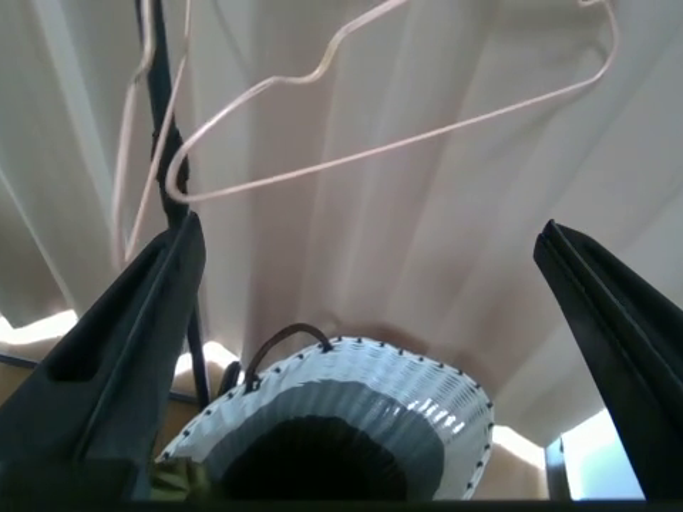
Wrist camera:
In this photo, of the surface at (x=212, y=356) and the surface at (x=189, y=477), the one closer to the camera is the surface at (x=189, y=477).
The Euclidean distance from the surface at (x=406, y=293) to the surface at (x=480, y=134) measures 34.0 centimeters.
The picture puts the surface at (x=480, y=134) at a depth of 56.3 centimeters.
